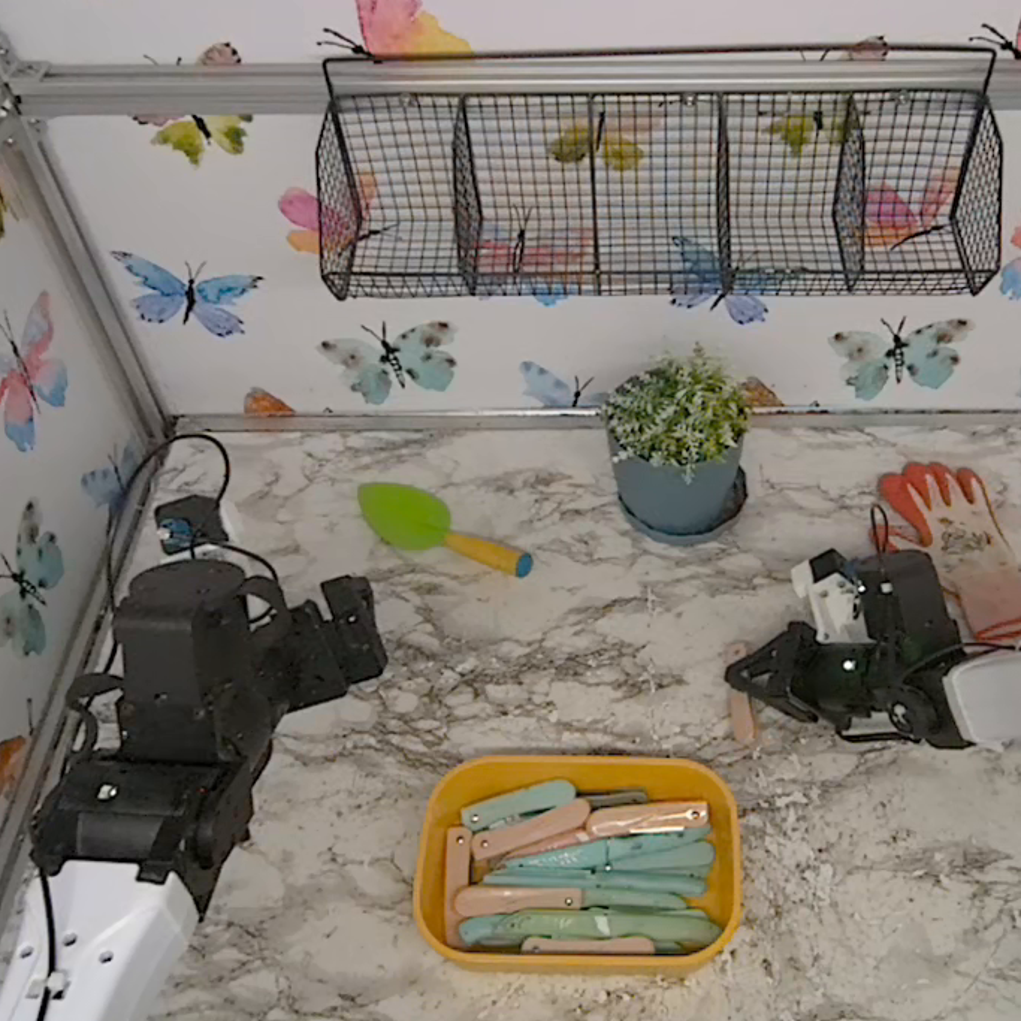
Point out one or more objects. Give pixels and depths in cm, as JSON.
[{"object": "green yellow toy trowel", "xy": [411, 516], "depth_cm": 116.1}, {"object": "potted green plant", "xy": [677, 425], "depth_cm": 101.0}]
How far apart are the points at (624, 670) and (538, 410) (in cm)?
37.1
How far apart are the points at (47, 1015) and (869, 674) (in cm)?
61.6
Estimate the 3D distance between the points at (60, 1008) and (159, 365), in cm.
88.2
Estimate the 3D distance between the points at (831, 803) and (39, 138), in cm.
89.6
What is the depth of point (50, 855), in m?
0.509
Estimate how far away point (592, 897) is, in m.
0.878
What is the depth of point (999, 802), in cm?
95.5
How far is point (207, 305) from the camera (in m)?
1.159
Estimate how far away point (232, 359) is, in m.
1.210
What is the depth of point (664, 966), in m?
0.865
